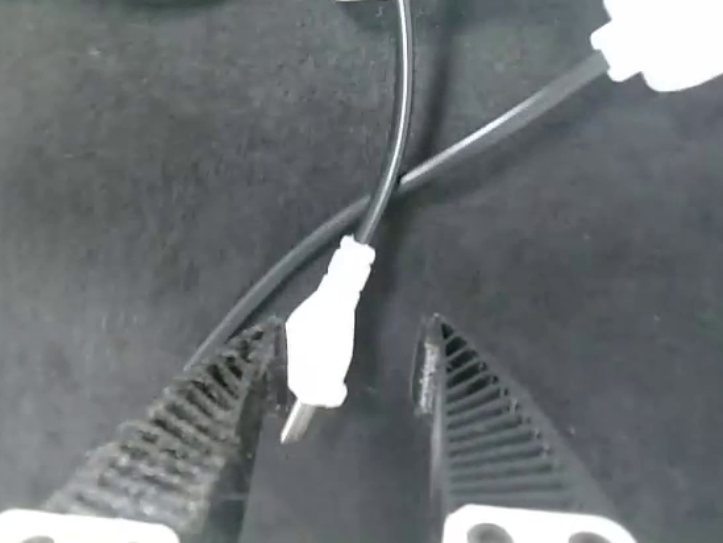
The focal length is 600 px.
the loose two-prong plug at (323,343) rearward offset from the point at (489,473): 4 cm.
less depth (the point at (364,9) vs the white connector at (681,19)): The white connector at (681,19).
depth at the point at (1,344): 18 cm.
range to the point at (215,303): 17 cm.
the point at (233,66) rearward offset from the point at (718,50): 3 cm.
